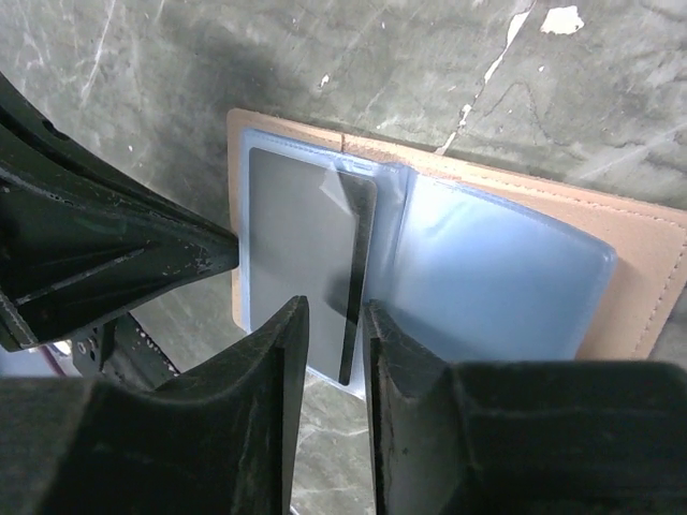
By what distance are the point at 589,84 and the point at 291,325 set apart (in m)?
0.098

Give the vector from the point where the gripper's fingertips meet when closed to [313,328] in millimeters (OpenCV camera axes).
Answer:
(-12, 12, 17)

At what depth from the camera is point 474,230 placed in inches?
4.75

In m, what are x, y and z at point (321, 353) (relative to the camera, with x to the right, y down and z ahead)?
(-0.012, 0.040, 0.169)

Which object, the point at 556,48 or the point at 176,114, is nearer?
the point at 556,48

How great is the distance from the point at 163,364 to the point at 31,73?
0.662 feet

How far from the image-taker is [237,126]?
172 millimetres

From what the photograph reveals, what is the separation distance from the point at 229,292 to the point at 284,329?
11.1 cm

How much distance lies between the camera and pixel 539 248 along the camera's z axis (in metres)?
0.112

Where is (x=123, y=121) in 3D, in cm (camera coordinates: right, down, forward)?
(-11.9, -7.0, 22.0)

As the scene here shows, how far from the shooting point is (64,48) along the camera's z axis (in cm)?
23.1

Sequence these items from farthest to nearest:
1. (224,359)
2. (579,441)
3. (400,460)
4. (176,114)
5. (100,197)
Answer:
1. (176,114)
2. (100,197)
3. (224,359)
4. (400,460)
5. (579,441)

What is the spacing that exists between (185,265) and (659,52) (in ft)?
0.544

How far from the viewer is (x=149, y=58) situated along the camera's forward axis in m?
0.192

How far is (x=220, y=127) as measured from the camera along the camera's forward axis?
0.179m

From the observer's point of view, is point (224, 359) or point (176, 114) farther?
point (176, 114)

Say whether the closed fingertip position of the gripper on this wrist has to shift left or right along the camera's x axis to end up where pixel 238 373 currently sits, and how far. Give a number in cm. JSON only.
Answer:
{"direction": "left", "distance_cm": 1.9}

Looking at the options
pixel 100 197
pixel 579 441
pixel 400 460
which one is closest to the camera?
pixel 579 441

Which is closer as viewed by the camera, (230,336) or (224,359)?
(224,359)

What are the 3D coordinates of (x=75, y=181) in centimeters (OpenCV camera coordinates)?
(-8.9, -2.3, 13.5)

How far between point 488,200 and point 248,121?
10.2 cm

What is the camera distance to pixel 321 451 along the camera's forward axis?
0.208 m

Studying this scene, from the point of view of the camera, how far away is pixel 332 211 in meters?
0.143

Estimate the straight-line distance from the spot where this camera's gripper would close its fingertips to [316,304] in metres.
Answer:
0.016

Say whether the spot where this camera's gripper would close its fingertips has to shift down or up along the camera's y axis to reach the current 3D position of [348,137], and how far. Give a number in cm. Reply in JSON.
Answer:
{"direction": "up", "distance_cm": 5.6}

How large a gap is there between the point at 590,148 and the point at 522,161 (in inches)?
0.66

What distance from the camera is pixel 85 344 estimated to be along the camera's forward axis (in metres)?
0.321
